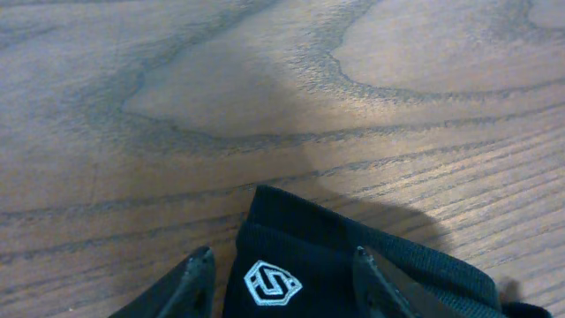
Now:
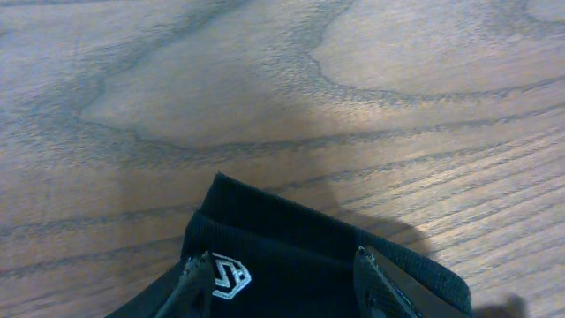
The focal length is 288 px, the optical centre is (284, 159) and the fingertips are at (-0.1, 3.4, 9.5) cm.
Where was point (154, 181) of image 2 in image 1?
[190, 167]
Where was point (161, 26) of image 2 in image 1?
[195, 25]
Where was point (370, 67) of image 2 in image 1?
[386, 67]
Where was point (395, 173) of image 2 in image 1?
[407, 164]
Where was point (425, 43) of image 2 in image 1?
[436, 46]
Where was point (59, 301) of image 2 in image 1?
[108, 273]
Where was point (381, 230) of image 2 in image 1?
[394, 215]
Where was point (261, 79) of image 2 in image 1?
[287, 76]
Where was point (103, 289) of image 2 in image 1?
[146, 263]
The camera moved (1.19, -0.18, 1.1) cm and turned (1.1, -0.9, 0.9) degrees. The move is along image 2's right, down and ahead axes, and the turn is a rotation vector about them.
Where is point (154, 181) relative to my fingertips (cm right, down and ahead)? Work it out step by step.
In image 1: (190, 167)
Lens distortion: small
Corrected for the turn = (190, 167) rotated by (-1.1, 0.9, -0.9) degrees = (195, 174)
Disparity in x = 195 − 154 = 41 px
Pixels from centre = 195 − 284 = -89 px
Depth = (focal length × move right − pixels from centre × move ahead) ÷ disparity = (288 × 1.19 − (-89) × 1.1) ÷ 41 = (342.72 − (-97.9)) ÷ 41 = 440.62 ÷ 41 = 10.7 cm
Right of the camera = (x − centre x) × depth ÷ focal length = (154 − 284) × 10.7 ÷ 288 = -4.8 cm
Down from the camera = (y − centre y) × depth ÷ focal length = (181 − 159) × 10.7 ÷ 288 = 0.8 cm
Offset = (right, down, depth) − fingertips = (-4.8, 0.8, 10.7) − (-0.1, 3.4, 9.5) = (-4.7, -2.6, 1.2) cm
Between the fingers? no
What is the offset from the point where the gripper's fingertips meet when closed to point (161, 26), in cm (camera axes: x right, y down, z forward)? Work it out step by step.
In image 1: (195, 25)
Lens distortion: small
Corrected for the turn = (195, 25) rotated by (-1.1, 0.9, -0.9) degrees = (199, 34)
Disparity in x = 199 − 161 = 38 px
Pixels from centre = 199 − 284 = -85 px
Depth = (focal length × move right − pixels from centre × move ahead) ÷ disparity = (288 × 1.19 − (-85) × 1.1) ÷ 38 = (342.72 − (-93.5)) ÷ 38 = 436.22 ÷ 38 = 11.5 cm
Right of the camera = (x − centre x) × depth ÷ focal length = (161 − 284) × 11.5 ÷ 288 = -4.9 cm
Down from the camera = (y − centre y) × depth ÷ focal length = (26 − 159) × 11.5 ÷ 288 = -5.3 cm
Offset = (right, down, depth) − fingertips = (-4.9, -5.3, 11.5) − (-0.1, 3.4, 9.5) = (-4.8, -8.7, 2.0) cm
Between the fingers? no
